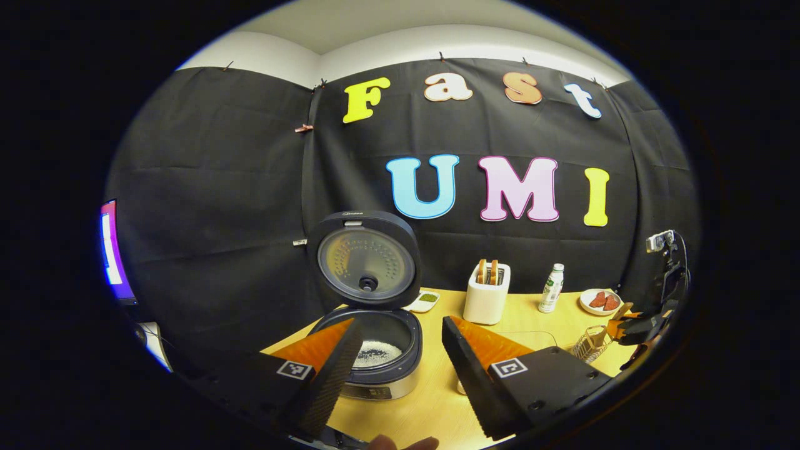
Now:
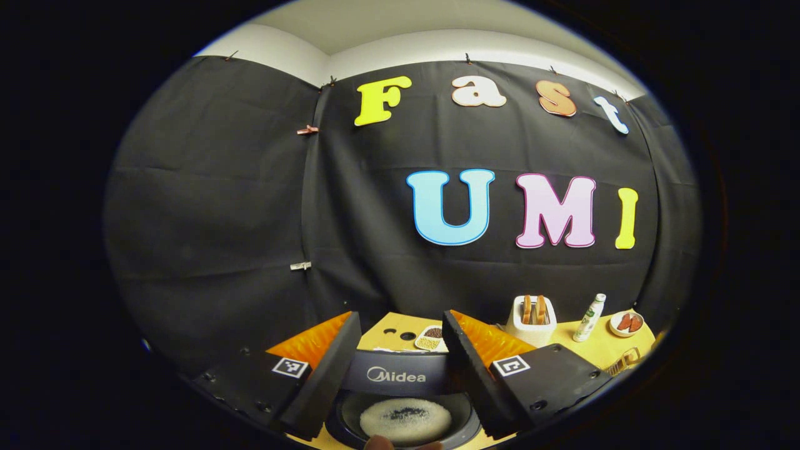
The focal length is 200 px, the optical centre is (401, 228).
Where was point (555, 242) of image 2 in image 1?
[517, 216]
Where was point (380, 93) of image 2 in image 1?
[363, 93]
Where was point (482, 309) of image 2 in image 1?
[452, 275]
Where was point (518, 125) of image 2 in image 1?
[482, 114]
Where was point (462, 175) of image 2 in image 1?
[431, 160]
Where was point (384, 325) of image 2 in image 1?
hidden
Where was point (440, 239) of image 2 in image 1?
[415, 214]
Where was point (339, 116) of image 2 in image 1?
[330, 115]
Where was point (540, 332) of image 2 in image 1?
[491, 291]
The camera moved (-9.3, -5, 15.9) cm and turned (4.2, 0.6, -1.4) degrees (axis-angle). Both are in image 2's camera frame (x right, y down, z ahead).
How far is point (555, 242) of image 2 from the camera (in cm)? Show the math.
Same point in image 1: (517, 216)
Lens distortion: too large to triangulate
Depth ≈ 58.3 cm
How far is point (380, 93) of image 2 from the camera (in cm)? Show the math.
Same point in image 1: (363, 93)
Lens distortion: too large to triangulate
Depth ≈ 74.3 cm
